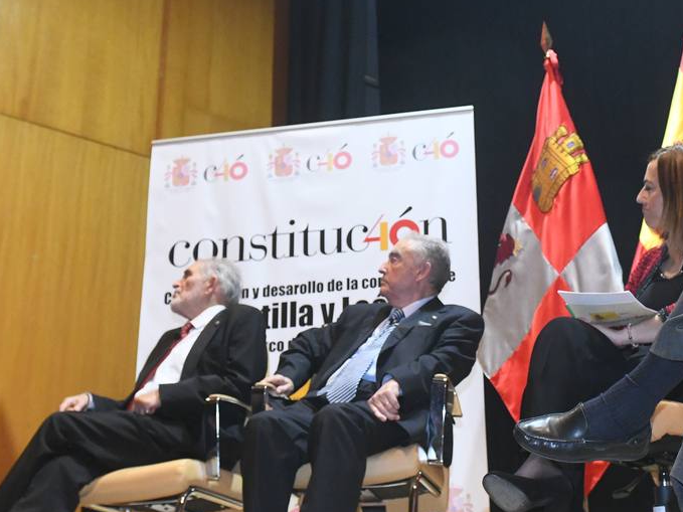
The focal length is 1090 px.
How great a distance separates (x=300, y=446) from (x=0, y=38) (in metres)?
2.69

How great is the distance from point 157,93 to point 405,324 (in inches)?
98.9

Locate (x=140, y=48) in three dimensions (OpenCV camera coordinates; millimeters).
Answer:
(-962, -1003, 5397)

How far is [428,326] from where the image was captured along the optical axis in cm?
335

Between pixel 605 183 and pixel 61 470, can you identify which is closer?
pixel 61 470

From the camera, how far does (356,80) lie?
18.0 ft

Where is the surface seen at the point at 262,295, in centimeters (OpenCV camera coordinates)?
(-30, 15, 428)

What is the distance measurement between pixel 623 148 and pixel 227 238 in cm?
167

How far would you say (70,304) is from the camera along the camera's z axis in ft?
16.1

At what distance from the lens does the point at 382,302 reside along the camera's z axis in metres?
3.71

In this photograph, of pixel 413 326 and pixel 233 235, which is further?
pixel 233 235

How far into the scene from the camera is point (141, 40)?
5408 millimetres

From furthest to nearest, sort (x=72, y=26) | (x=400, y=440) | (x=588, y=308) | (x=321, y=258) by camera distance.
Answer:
(x=72, y=26), (x=321, y=258), (x=400, y=440), (x=588, y=308)

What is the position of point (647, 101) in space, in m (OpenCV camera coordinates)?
(1.27, -0.65, 4.42)

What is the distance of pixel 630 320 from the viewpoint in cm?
231

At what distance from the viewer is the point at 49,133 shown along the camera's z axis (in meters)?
4.97

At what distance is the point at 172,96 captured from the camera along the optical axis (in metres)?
5.47

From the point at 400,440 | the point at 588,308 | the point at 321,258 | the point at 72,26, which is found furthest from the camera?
the point at 72,26

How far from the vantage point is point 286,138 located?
4.48 metres

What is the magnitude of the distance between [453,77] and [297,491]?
109 inches

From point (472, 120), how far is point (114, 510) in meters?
1.91

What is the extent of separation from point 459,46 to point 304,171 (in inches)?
55.0
